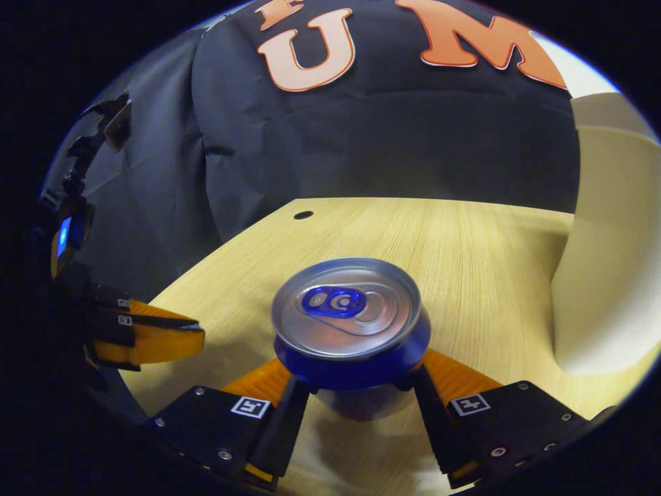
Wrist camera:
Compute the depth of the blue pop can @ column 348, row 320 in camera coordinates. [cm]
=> Estimated at 7.8 cm.
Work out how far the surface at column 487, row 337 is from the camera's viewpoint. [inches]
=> It's 6.7 in away.
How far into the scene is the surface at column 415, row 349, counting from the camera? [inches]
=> It's about 3.0 in away.
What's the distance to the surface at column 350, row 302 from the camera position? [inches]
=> Estimated at 3.3 in.
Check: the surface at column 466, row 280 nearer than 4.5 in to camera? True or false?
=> False.
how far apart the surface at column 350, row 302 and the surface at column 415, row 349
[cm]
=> Roughly 3.6 cm.
